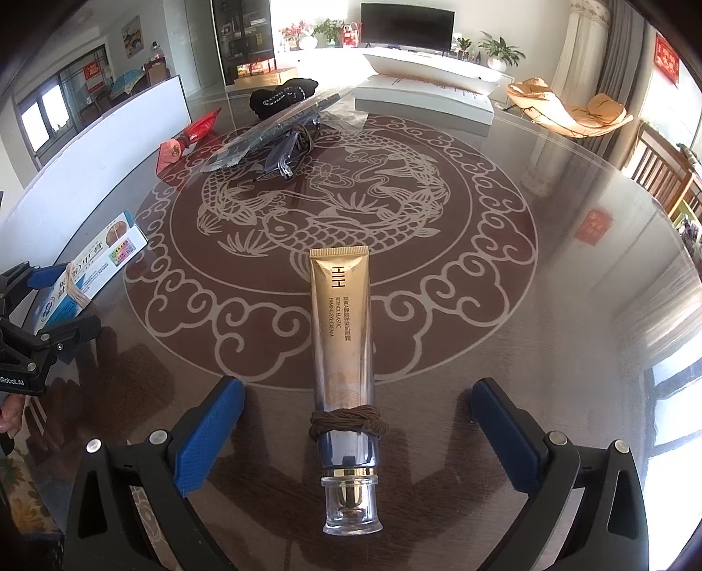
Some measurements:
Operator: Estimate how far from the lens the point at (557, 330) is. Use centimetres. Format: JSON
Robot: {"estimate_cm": 12.6}
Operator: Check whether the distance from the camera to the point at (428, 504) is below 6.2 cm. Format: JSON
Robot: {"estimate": false}
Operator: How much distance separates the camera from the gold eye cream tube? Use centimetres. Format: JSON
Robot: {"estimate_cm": 10.8}
